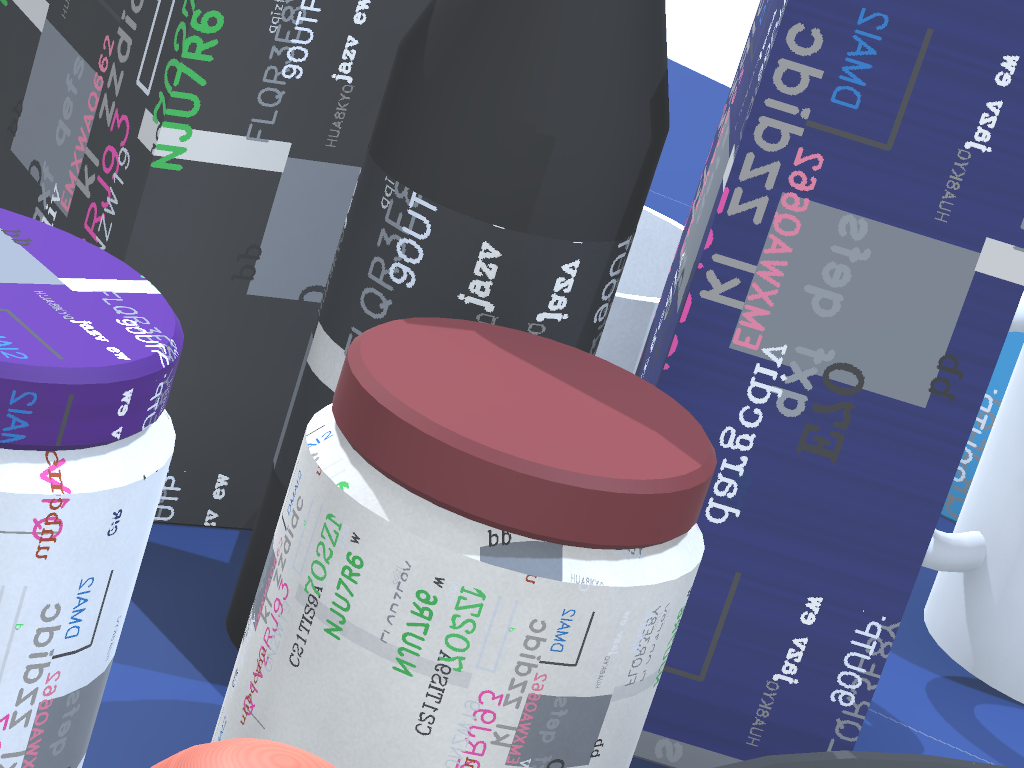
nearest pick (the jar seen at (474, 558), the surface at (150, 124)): the jar seen at (474, 558)
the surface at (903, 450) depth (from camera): 30.5 in
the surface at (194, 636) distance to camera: 31.3 in
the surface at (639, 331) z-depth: 33.2 in
